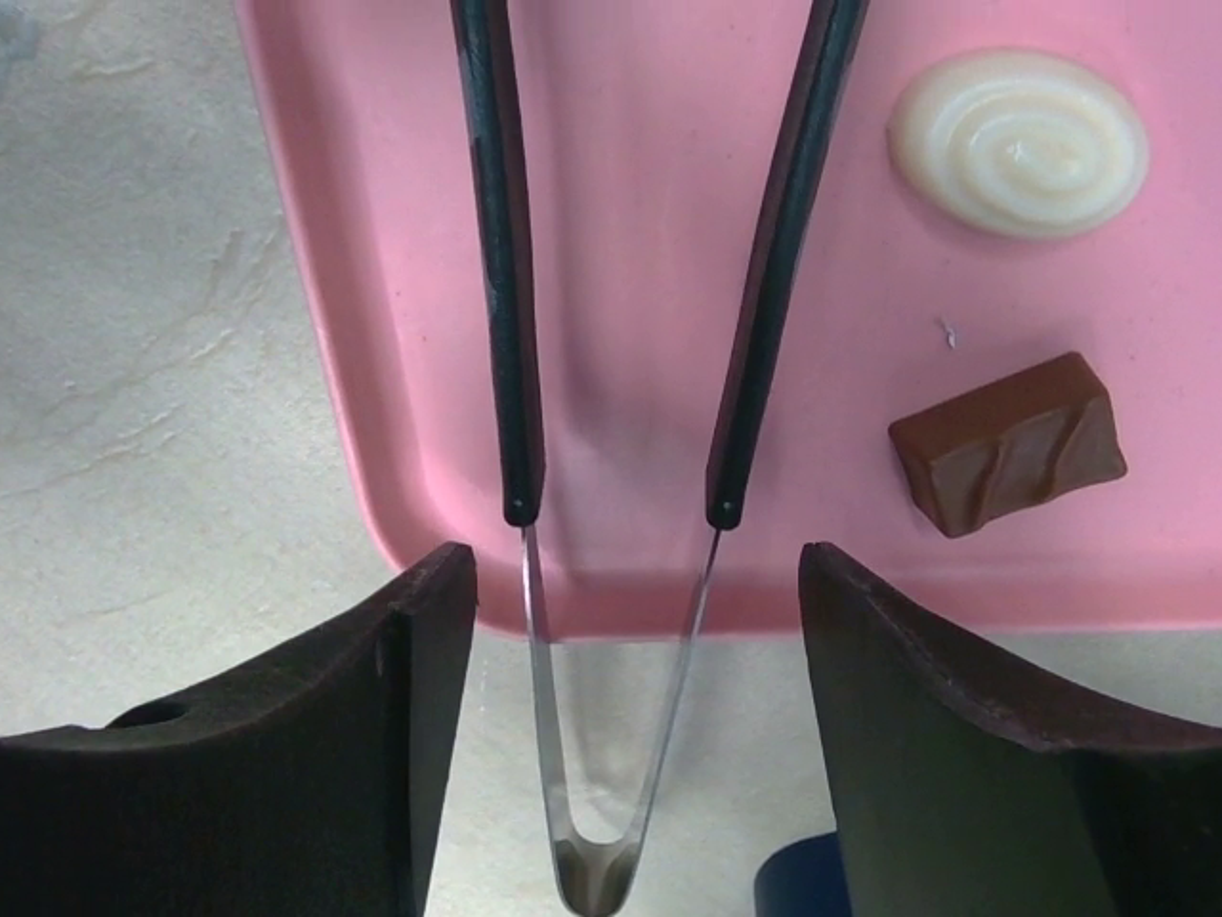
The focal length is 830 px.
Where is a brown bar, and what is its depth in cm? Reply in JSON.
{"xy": [1014, 444], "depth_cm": 14.2}
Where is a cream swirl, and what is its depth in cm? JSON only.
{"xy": [1014, 132], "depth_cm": 11.9}
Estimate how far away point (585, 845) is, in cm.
22.2
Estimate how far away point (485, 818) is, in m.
0.220
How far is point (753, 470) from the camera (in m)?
0.162
